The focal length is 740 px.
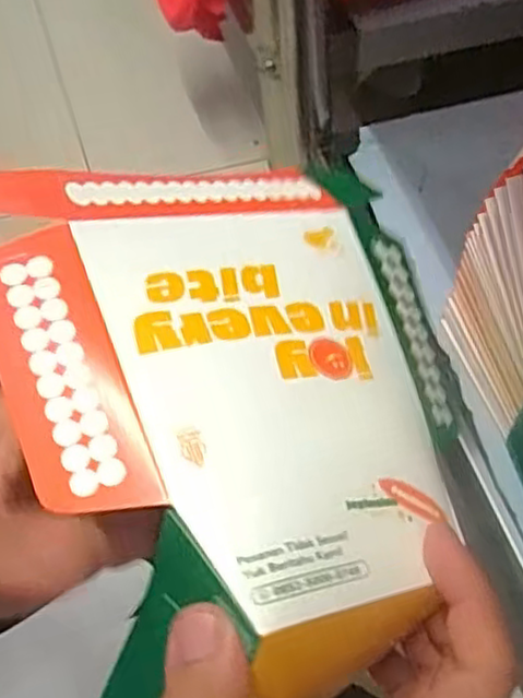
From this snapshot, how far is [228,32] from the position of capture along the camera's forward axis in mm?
862

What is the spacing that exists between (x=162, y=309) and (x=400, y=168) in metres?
0.446

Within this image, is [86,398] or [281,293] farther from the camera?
[281,293]

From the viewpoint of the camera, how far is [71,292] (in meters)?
0.258

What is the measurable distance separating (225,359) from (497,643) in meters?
0.125

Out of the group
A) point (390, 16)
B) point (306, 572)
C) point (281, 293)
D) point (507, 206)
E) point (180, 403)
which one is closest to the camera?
point (306, 572)

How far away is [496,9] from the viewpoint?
769 mm

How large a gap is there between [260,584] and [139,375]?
0.254 feet

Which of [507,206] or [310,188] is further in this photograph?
[507,206]

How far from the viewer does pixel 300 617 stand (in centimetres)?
20.1

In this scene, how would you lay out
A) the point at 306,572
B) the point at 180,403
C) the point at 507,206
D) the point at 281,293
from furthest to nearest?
the point at 507,206
the point at 281,293
the point at 180,403
the point at 306,572

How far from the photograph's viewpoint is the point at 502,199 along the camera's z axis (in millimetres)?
422

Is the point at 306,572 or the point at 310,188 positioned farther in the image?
the point at 310,188

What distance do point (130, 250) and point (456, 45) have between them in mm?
626

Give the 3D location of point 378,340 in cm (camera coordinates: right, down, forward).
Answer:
(4.4, -0.3, 28.1)

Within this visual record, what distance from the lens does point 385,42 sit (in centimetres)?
75.8

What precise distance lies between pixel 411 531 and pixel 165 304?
0.365 ft

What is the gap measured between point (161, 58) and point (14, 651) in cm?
92.5

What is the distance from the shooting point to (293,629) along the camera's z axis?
0.654 feet

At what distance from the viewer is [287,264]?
11.21 inches

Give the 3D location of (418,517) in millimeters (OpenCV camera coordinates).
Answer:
(53, 57, 242)

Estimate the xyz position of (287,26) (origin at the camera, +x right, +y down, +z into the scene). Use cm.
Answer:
(2.5, -24.4, 63.8)

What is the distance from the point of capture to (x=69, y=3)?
1173mm
